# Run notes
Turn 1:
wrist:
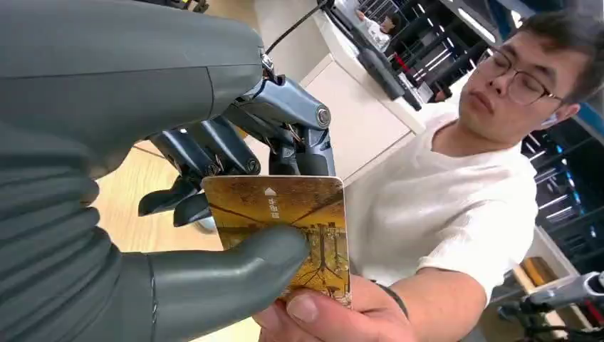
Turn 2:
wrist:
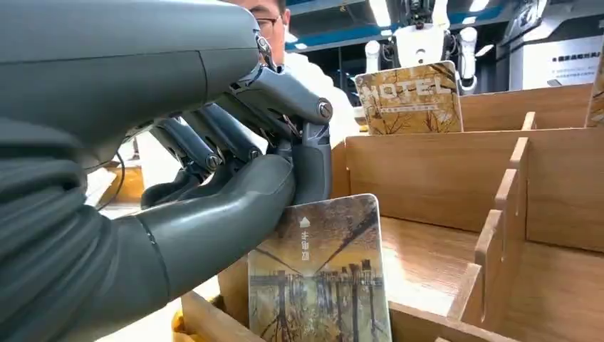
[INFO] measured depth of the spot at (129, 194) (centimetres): 48.8
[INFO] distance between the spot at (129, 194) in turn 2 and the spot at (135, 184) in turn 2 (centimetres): 2.0
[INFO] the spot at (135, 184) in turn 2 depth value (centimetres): 48.7
